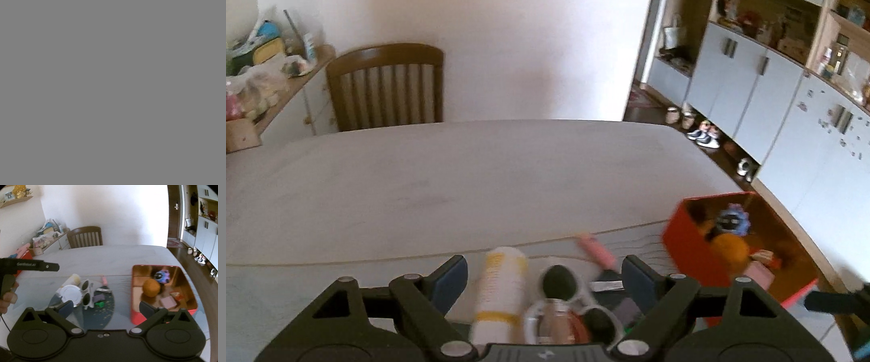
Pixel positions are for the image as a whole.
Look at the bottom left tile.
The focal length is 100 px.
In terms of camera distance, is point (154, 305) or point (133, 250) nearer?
point (154, 305)

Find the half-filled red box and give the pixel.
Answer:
(133, 294)

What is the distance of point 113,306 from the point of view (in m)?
0.294

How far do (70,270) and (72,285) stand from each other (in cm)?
18.8

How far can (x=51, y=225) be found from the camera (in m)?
1.044

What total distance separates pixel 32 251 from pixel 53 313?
96.1cm

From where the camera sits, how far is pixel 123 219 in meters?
1.033

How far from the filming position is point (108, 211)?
0.988m

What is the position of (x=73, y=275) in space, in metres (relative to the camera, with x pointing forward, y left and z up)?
(0.367, 0.123, 0.011)

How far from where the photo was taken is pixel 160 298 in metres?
0.285

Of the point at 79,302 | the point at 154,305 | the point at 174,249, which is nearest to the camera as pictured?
the point at 154,305

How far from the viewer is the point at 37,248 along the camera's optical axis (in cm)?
73.0

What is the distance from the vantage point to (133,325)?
23.9 centimetres

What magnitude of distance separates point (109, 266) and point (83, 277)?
0.123 metres

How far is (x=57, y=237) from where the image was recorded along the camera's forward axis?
100.7 cm

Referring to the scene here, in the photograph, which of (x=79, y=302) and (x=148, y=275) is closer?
(x=79, y=302)

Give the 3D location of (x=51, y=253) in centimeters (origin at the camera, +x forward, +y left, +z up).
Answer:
(70.8, 44.4, 19.7)

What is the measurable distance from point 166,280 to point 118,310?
173 mm
